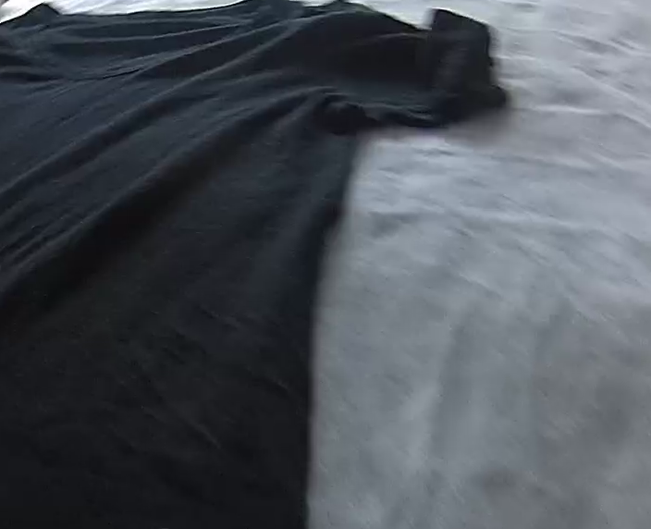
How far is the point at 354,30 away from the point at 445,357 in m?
0.26

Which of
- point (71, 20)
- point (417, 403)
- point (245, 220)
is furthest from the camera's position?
point (71, 20)

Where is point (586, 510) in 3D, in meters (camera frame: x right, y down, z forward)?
(0.084, 0.072, 0.195)

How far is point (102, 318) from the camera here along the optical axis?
254 mm

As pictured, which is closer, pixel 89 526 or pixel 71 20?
pixel 89 526

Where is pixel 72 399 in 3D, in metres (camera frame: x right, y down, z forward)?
(-0.088, 0.046, 0.225)

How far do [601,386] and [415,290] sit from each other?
0.264ft

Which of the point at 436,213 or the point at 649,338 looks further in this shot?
the point at 436,213

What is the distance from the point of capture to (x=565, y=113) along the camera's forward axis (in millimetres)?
387

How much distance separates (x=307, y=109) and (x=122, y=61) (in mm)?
169

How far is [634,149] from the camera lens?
14.22 inches

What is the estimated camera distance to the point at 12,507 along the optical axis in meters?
0.19

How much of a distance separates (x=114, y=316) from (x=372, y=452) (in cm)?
11.2

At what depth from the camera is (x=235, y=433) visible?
21.1 centimetres

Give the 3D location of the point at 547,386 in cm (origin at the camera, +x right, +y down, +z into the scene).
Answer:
(7.9, 4.0, 23.2)

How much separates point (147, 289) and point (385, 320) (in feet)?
0.30

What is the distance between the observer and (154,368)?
0.23 metres

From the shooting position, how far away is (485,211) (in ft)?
1.01

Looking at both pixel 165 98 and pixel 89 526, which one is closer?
pixel 89 526

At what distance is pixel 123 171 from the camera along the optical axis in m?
0.33

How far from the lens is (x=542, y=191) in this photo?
32.4 cm

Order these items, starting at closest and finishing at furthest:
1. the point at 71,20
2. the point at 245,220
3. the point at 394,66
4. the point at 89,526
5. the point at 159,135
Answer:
the point at 89,526 → the point at 245,220 → the point at 159,135 → the point at 394,66 → the point at 71,20

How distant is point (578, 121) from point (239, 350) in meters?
0.26
